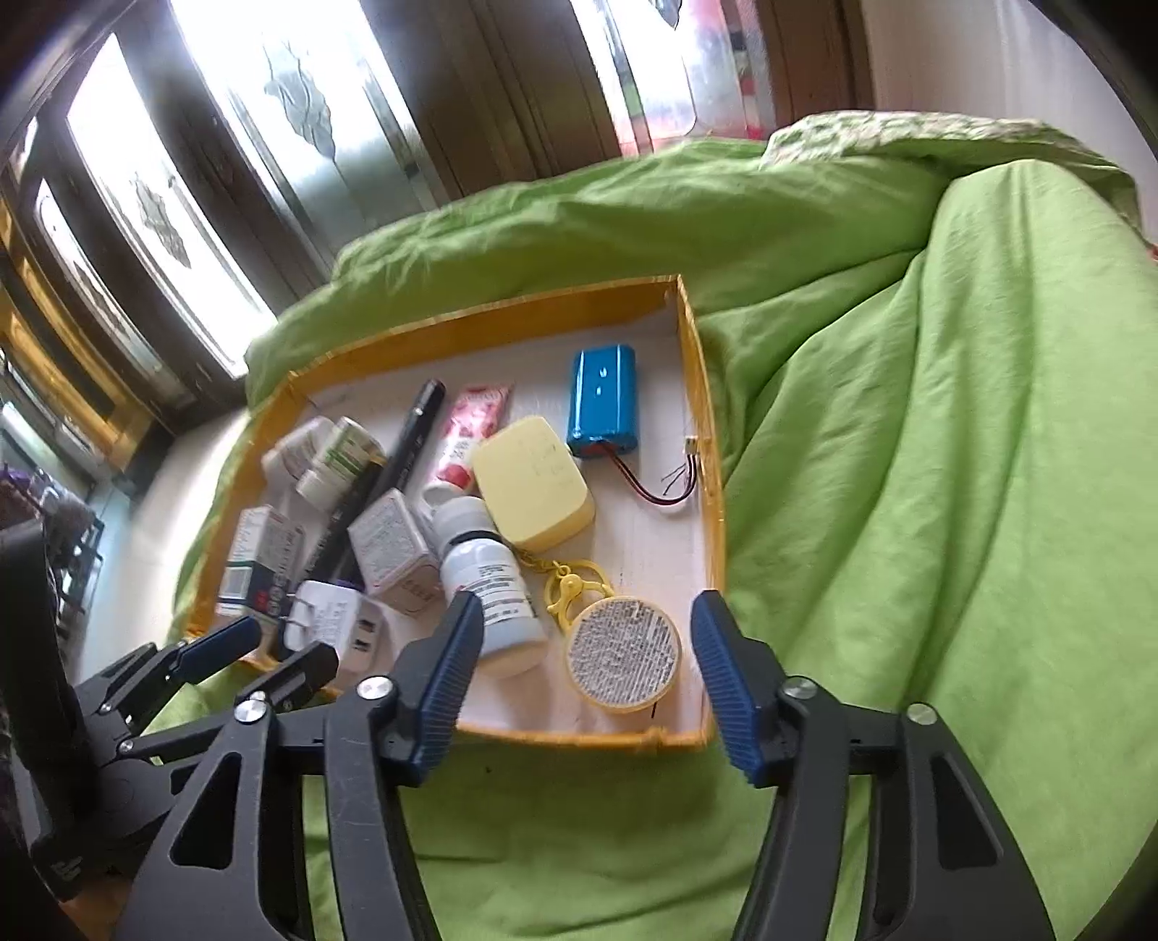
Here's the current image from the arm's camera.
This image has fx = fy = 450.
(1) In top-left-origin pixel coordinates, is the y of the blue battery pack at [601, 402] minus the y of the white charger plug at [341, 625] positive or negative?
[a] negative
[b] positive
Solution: a
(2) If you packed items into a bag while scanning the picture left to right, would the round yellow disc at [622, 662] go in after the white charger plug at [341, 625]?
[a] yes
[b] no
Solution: a
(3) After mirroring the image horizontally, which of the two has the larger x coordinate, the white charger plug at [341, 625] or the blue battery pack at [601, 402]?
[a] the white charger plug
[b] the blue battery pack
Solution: a
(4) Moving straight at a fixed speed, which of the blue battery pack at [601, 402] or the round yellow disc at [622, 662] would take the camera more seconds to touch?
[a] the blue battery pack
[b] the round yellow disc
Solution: a
